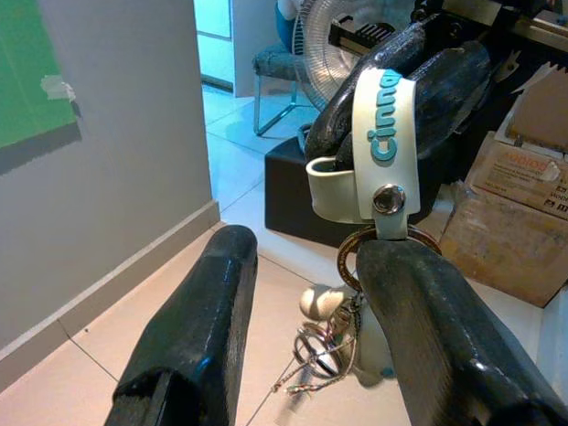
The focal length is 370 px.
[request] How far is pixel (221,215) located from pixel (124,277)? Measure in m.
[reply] 0.423 metres
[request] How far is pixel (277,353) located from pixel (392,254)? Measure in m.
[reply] 0.929 metres
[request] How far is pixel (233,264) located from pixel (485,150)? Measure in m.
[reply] 1.067 metres
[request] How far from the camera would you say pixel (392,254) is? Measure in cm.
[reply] 8.8 centimetres
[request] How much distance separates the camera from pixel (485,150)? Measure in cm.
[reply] 97.8 centimetres
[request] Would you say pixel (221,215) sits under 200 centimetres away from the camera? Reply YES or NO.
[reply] YES
